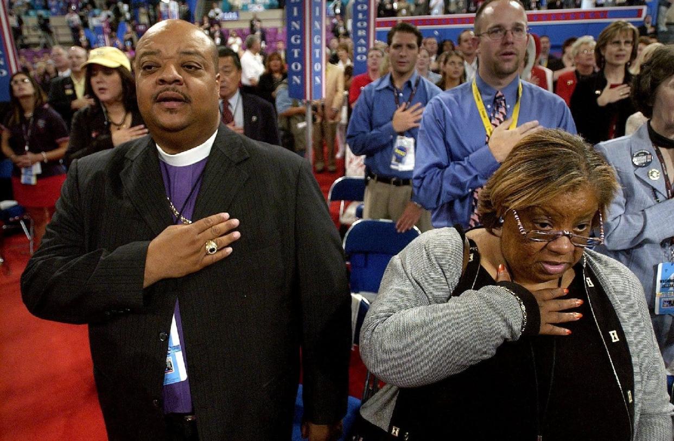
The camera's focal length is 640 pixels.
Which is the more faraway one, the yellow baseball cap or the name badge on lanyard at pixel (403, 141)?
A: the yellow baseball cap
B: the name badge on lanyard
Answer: B
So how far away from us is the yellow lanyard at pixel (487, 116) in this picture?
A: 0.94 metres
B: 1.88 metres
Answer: B
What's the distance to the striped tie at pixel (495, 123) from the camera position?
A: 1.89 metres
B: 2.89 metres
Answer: A
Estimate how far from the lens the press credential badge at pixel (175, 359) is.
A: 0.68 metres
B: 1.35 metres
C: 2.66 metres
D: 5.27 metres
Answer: B
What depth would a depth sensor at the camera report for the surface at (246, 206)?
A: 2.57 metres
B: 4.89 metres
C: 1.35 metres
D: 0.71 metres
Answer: C
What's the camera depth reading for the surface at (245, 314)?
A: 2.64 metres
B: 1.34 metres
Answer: B
